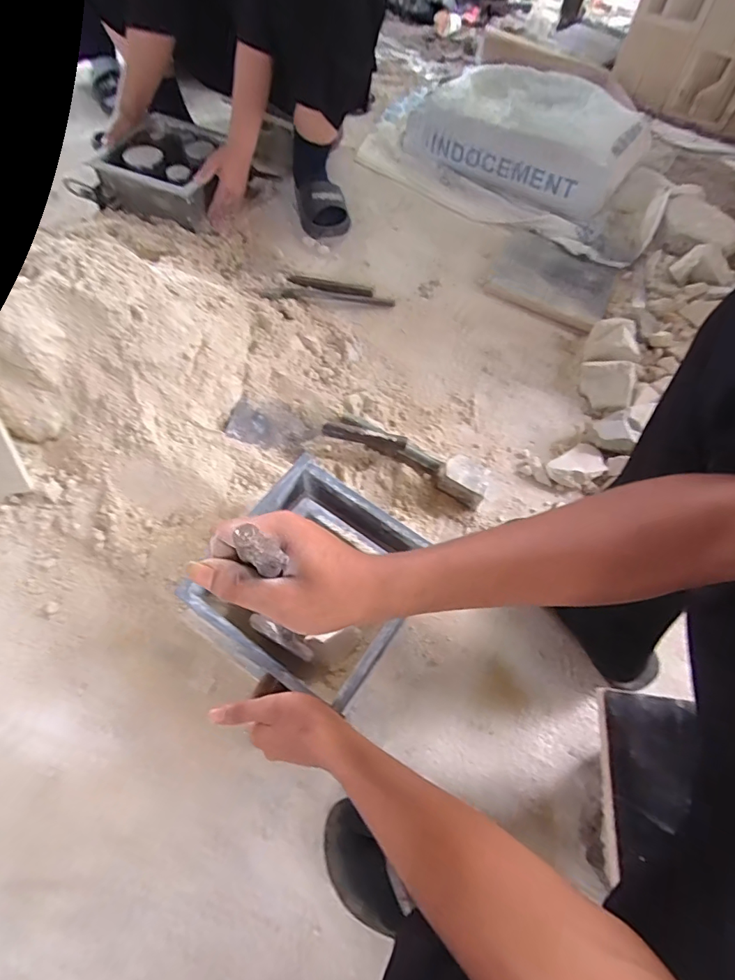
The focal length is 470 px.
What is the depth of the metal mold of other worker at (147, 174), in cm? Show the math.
Edge pixels: (94, 156), (214, 190)
Real size ≈ 25.8 cm
Size in the image = √((214 - 94)² + (190 - 156)²) = 125 px
Depth = focal length × real size / size in the image = 470 × 25.8 / 125 = 97.0 cm
